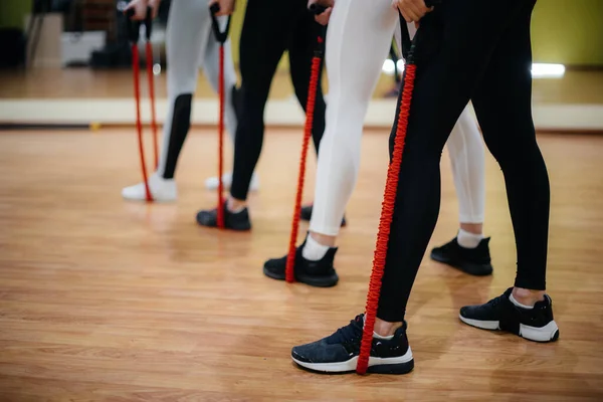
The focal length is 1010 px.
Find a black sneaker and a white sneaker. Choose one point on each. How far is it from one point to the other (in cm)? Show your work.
Black sneaker: at (349, 352), depth ≈ 235.7 cm
White sneaker: at (155, 188), depth ≈ 395.8 cm
Difference across the image ≈ 79.2 cm
Depth difference = 395.8 - 235.7 = 160.1 cm
Total distance = √(difference across the image² + depth difference²) = √(79.2² + 160.1²) = 178.6 cm
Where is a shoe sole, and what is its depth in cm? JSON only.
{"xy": [373, 365], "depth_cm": 235.7}
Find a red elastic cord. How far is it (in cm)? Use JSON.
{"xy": [386, 221], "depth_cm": 225.5}
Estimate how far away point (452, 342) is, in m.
2.538
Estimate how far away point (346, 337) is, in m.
2.379
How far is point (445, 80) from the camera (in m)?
2.181
